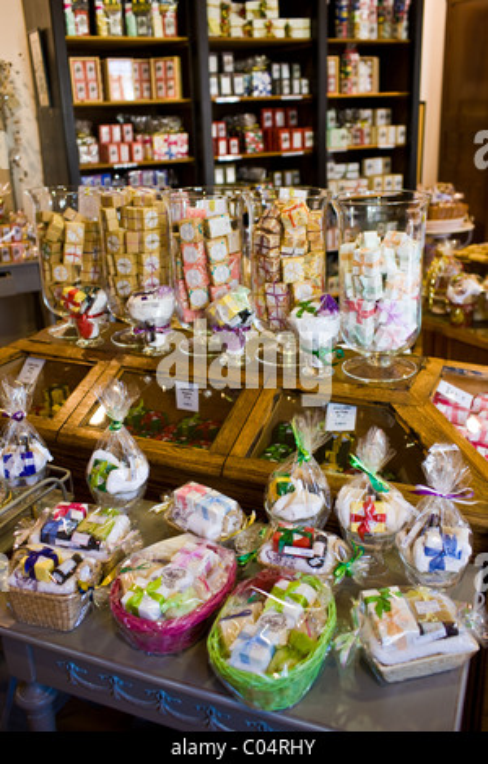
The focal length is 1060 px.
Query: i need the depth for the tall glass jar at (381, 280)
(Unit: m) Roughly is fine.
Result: about 1.91 metres
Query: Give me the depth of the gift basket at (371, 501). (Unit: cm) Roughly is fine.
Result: about 174 centimetres
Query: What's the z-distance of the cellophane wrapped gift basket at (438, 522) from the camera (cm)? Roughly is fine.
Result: about 169 centimetres
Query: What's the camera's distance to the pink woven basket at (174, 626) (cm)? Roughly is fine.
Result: about 158 centimetres
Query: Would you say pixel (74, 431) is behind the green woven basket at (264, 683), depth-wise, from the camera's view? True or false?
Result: true
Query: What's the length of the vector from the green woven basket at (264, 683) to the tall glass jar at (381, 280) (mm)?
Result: about 777 millimetres
